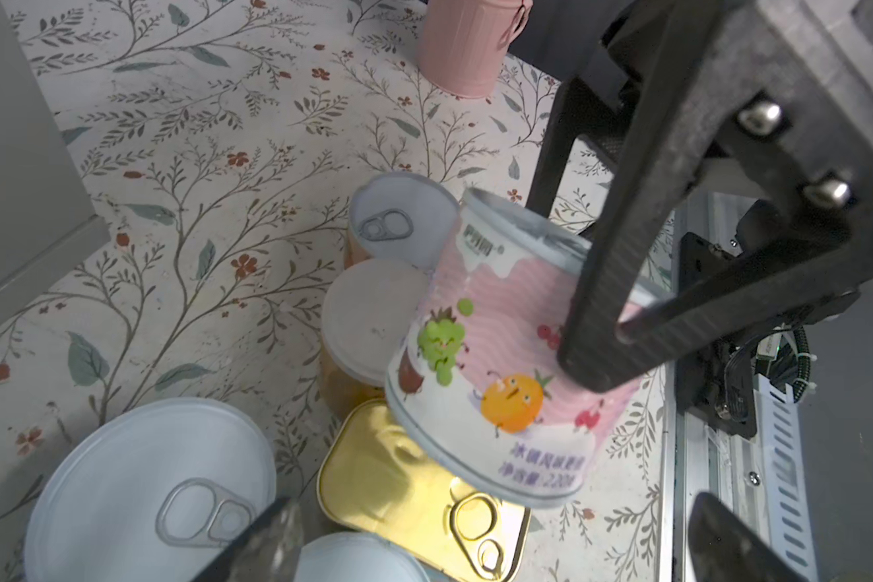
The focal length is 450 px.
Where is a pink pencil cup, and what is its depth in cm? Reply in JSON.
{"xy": [476, 19], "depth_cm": 41.4}
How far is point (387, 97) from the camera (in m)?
0.433
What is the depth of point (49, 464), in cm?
20.6
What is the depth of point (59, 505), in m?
0.155
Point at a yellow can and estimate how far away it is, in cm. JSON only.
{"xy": [383, 489], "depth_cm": 20.6}
